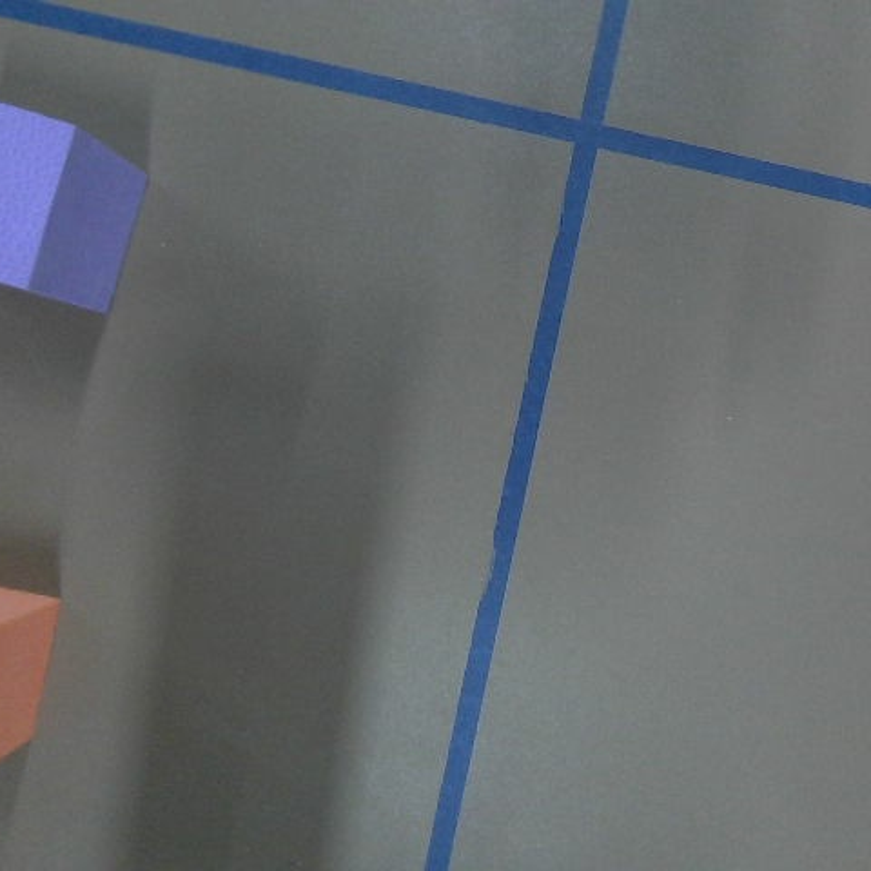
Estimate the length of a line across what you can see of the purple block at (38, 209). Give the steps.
Actual span ~ 6.0 cm
Edges: (15, 287), (64, 122)
Span in the image = sqrt((64 - 15)**2 + (287 - 122)**2) = 172 px
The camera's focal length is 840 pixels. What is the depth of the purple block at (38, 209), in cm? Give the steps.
Distance = focal length * actual span / span in the image = 840 * 6.0 / 172 = 29.3 cm
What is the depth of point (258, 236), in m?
0.35
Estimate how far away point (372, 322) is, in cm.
35.8
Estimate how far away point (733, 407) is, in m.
0.37
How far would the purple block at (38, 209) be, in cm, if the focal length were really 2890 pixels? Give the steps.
Distance = focal length * actual span / span in the image = 2890 * 6.0 / 172 = 100.8 cm
